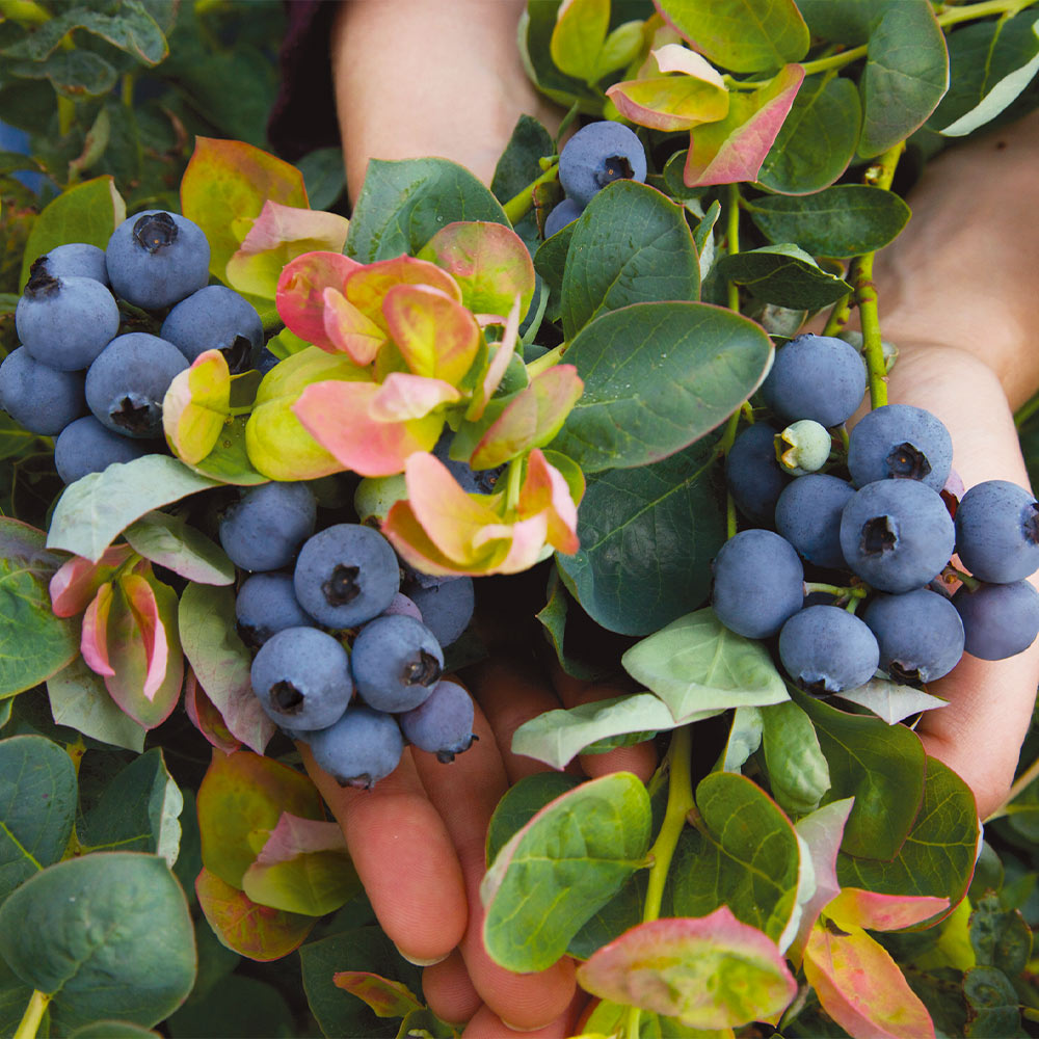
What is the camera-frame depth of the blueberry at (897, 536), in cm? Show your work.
Edge pixels: (839, 536), (955, 536)
True size across the view: about 2.1 cm
Size in the image = 955 - 839 = 116 px
Focal length: about 2270 px
Depth = focal length * true size / size in the image = 2270 * 2.1 / 116 = 41.1 cm
